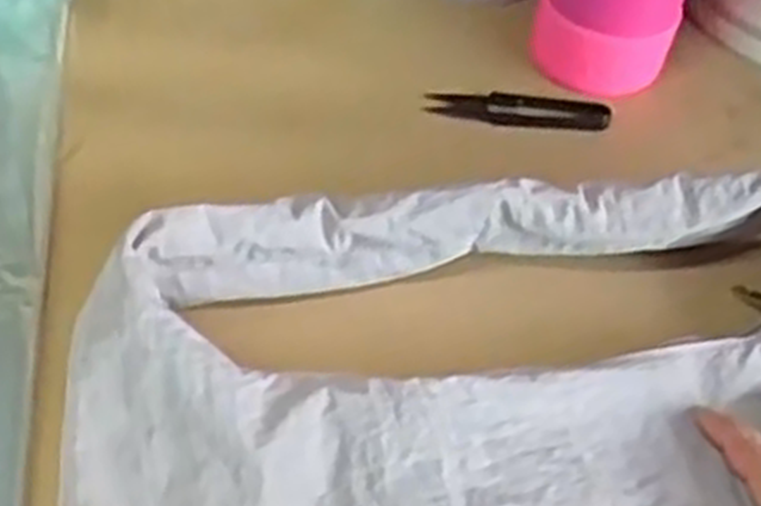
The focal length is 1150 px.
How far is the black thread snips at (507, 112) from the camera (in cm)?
63.8
